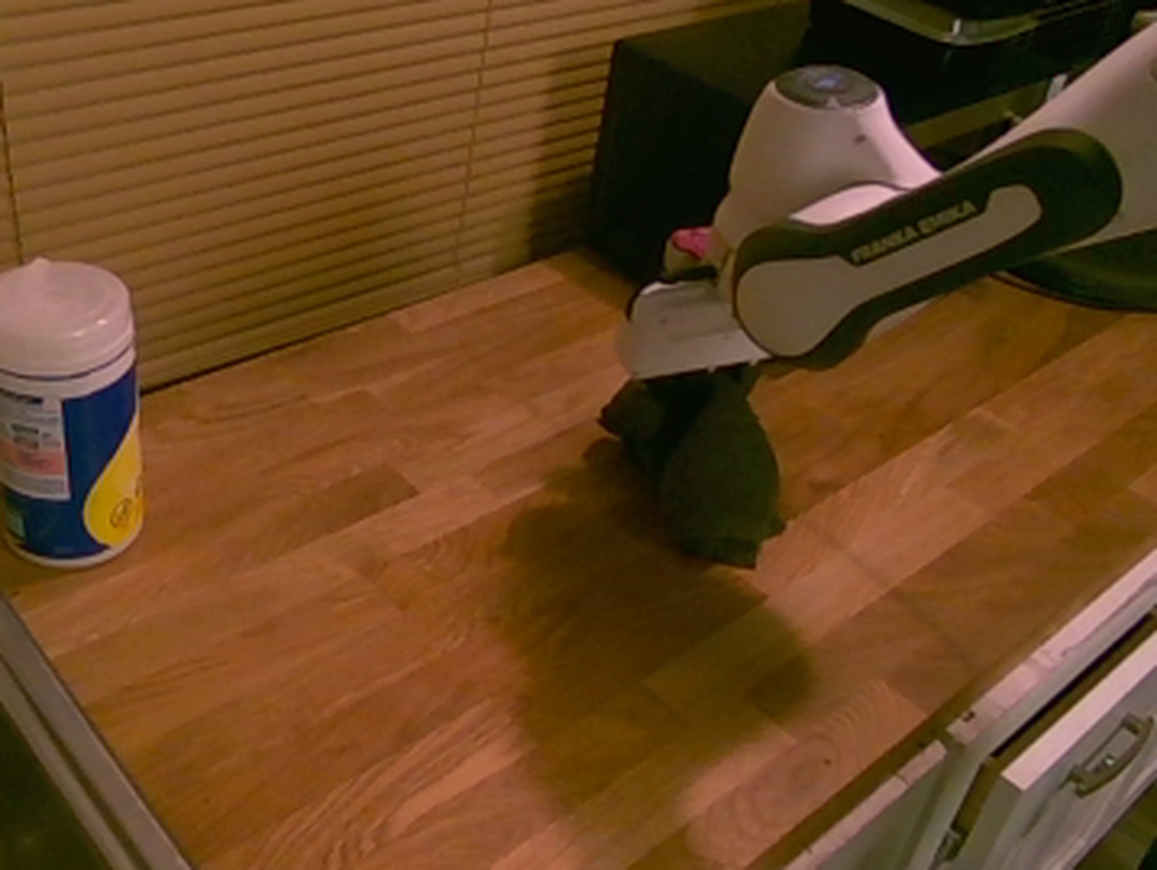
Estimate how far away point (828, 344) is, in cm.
79.1
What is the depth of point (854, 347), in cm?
78.9
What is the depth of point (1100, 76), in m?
0.66
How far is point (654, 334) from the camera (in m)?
0.97
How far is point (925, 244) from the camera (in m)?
0.72
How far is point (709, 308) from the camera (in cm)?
96.6
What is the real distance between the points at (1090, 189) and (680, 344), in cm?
37.1
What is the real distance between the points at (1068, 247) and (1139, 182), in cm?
4.9
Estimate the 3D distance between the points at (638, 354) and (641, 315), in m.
0.03
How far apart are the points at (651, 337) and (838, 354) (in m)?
0.20
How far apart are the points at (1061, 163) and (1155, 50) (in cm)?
6.8
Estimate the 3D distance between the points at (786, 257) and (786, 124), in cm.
11.2
